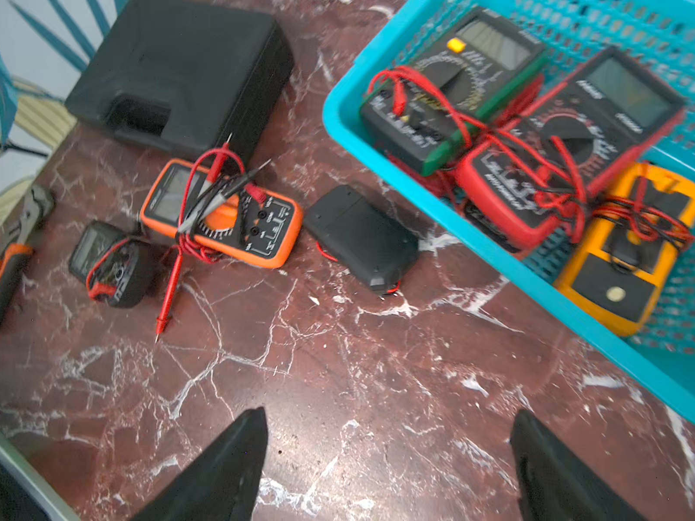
> To drag a selection box from the center of the orange multimeter at pixel x=250, y=230 to the center of the matte black rectangular multimeter at pixel x=484, y=58 in top-origin pixel coordinates, would the y displacement be negative or positive?
negative
> Within the frame, could more equal-width items be lined up side by side to the right of the black case at pixel x=183, y=78 than to its left?
yes
> What sign is the black case at pixel x=183, y=78's horizontal offset from centre if leftward counts as positive, negative or positive?
positive
